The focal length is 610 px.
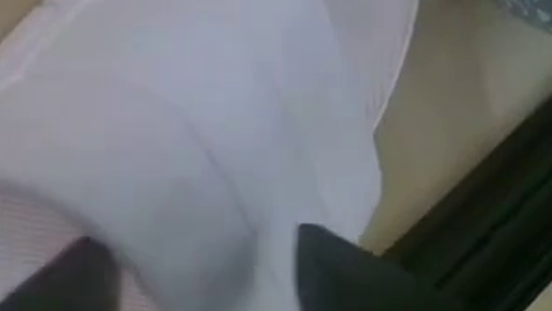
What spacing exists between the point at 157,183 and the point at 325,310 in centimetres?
3.7

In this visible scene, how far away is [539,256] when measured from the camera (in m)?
0.302

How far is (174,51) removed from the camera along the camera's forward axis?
114mm

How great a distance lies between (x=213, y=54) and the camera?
118 millimetres

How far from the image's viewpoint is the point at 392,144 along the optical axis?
23.2 cm

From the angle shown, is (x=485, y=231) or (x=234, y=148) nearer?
(x=234, y=148)

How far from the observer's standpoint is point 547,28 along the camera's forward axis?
0.731 feet

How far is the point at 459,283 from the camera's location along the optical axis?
0.263 metres

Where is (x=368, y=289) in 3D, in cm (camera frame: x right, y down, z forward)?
(1.1, 1.7, 8.0)

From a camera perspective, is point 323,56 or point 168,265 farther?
point 323,56

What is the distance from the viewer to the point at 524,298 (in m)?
0.301

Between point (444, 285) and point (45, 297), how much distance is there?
0.209 m

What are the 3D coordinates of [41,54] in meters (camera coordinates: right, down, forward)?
(-0.045, -0.019, 0.110)

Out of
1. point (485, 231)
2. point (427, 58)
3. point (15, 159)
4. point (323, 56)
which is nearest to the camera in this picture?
point (15, 159)

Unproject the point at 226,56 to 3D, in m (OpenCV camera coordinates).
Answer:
(-0.010, -0.019, 0.120)

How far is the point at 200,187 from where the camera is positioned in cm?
11.3

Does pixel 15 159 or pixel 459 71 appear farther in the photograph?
pixel 459 71

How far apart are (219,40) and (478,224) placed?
176 mm

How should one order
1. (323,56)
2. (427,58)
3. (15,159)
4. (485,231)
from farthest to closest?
1. (485,231)
2. (427,58)
3. (323,56)
4. (15,159)

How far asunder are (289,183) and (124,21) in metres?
0.049

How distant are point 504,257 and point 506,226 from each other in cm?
2.4

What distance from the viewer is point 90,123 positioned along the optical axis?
0.341 ft

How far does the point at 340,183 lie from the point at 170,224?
0.174 ft
